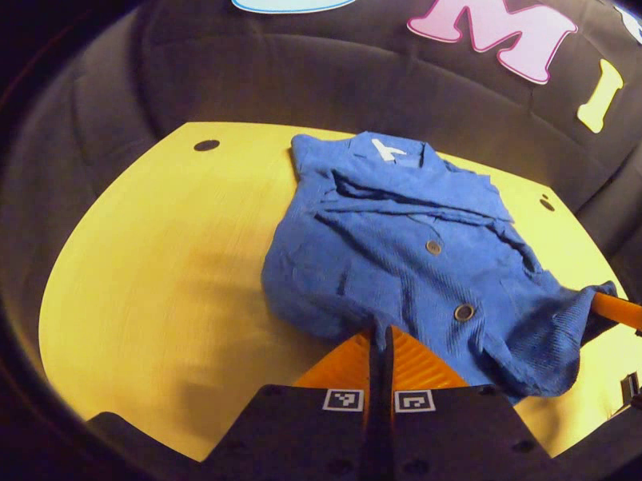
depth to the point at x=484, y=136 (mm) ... 470
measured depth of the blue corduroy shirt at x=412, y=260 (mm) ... 258
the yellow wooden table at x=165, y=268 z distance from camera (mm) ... 252
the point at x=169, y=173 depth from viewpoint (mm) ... 386
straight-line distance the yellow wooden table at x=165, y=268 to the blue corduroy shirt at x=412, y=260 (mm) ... 278
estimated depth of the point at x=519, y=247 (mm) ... 290
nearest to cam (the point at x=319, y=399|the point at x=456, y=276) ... point at x=319, y=399
